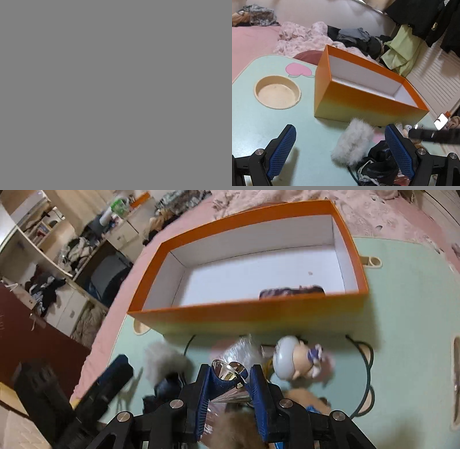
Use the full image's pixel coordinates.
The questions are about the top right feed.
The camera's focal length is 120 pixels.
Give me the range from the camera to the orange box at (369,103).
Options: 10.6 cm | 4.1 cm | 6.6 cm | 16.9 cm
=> 16.9 cm
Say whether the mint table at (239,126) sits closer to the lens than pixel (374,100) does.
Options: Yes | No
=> Yes
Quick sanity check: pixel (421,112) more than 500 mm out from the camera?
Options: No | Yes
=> No
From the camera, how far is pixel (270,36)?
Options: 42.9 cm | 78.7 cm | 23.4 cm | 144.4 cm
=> 78.7 cm
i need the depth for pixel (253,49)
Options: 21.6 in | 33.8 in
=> 21.6 in
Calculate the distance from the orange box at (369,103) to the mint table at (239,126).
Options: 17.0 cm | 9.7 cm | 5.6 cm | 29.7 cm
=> 17.0 cm
